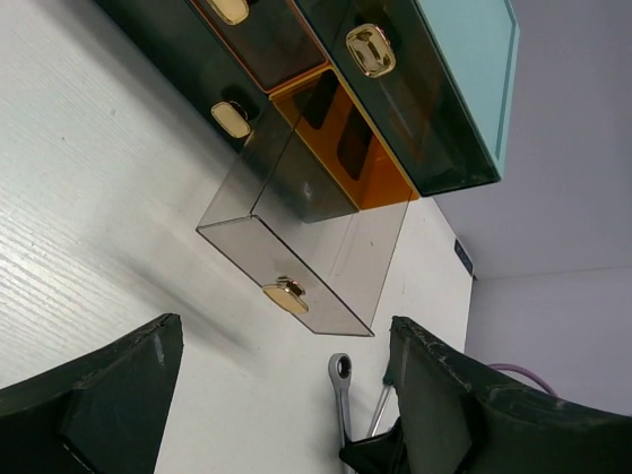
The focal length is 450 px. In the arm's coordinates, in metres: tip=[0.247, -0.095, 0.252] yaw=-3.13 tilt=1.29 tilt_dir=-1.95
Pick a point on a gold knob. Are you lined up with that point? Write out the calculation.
Gold knob: pixel (284, 293)
Where the gripper would land if lowered straight down: (10, 345)
Error right in the image ≈ 0.134 m
Error up in the image ≈ 0.040 m
Image right, in the arm's axes = (cos(yaw), sin(yaw)) = (cos(-3.13), sin(-3.13)) = (-1.000, -0.012)
Image up, in the arm's axes = (-sin(yaw), cos(yaw)) = (0.012, -1.000)
Move = error right × image right + error up × image up = 0.134 × (-1.000, -0.012) + 0.040 × (0.012, -1.000) = (-0.134, -0.042) m
New position = tip + move = (0.247, -0.095) + (-0.134, -0.042) = (0.113, -0.137) m
Length of the move = √((-0.134)² + (-0.042)²) = 0.140 m
Lined up (within 0.02 m)? 0.140 ≥ 0.02, so no
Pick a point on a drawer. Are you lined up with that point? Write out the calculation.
Drawer: pixel (171, 34)
Where the gripper would land if lowered straight down: (10, 345)
Error right in the image ≈ 0.068 m
Error up in the image ≈ 0.256 m
Image right, in the arm's axes = (cos(yaw), sin(yaw)) = (cos(-3.13), sin(-3.13)) = (-1.000, -0.012)
Image up, in the arm's axes = (-sin(yaw), cos(yaw)) = (0.012, -1.000)
Move = error right × image right + error up × image up = 0.068 × (-1.000, -0.012) + 0.256 × (0.012, -1.000) = (-0.065, -0.257) m
New position = tip + move = (0.247, -0.095) + (-0.065, -0.257) = (0.182, -0.352) m
Length of the move = √((-0.065)² + (-0.257)²) = 0.265 m
Lined up (within 0.02 m)? 0.265 ≥ 0.02, so no
